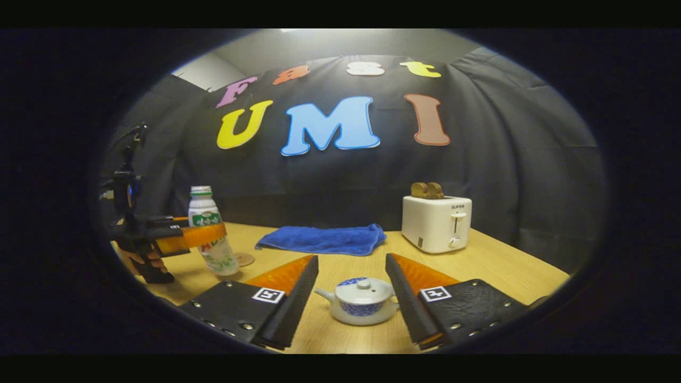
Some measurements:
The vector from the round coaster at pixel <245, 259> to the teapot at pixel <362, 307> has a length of 0.332 m.
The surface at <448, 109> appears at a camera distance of 0.471 m.
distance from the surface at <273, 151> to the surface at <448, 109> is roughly 0.726 m
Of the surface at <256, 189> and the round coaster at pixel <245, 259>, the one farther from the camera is the surface at <256, 189>.
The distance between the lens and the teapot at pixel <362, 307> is 0.143 m.
